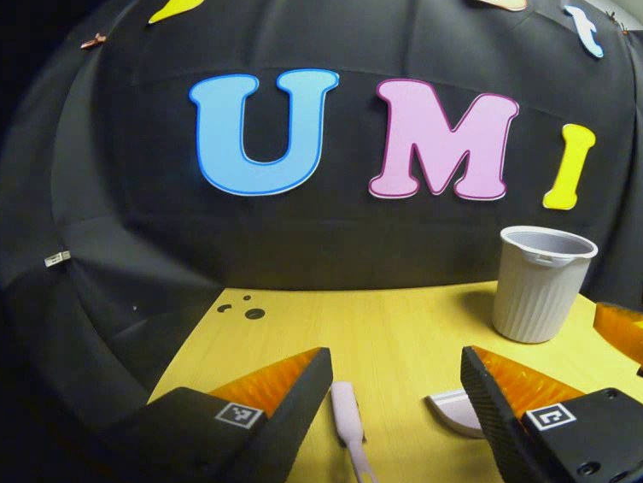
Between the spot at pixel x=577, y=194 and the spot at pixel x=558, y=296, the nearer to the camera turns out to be the spot at pixel x=558, y=296.
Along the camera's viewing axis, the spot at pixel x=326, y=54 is 41.5cm out.
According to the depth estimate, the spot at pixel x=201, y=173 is 56.0cm from the camera.
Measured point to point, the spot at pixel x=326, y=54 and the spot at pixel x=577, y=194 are 78.3cm apart.
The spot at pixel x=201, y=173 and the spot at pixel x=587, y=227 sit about 111.3cm from each other.
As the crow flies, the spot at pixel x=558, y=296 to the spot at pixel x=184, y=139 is 85.7cm.
